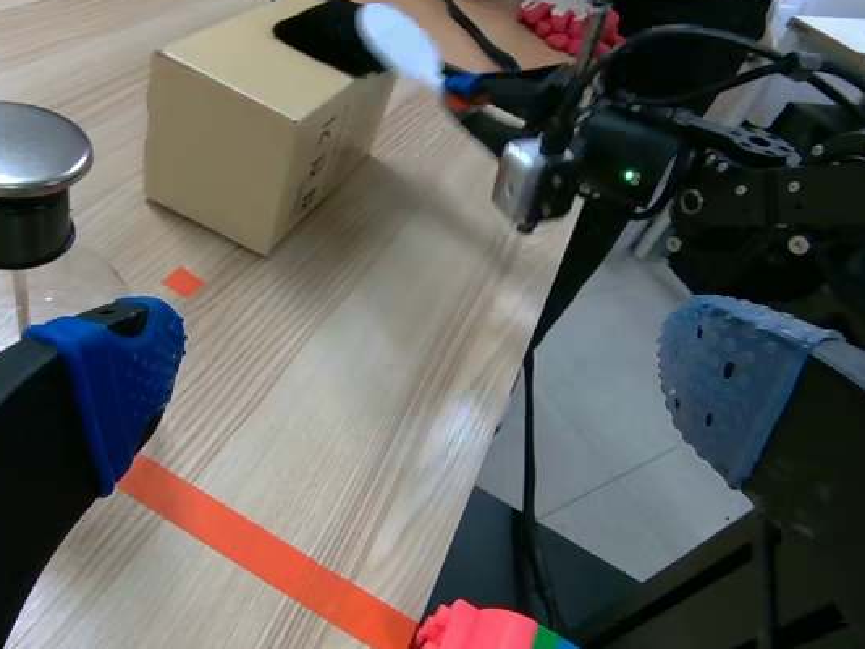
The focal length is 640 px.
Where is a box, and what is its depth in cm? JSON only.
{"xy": [257, 125], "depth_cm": 35.9}
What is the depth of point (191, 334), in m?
0.360
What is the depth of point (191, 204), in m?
0.413
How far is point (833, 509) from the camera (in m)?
0.078
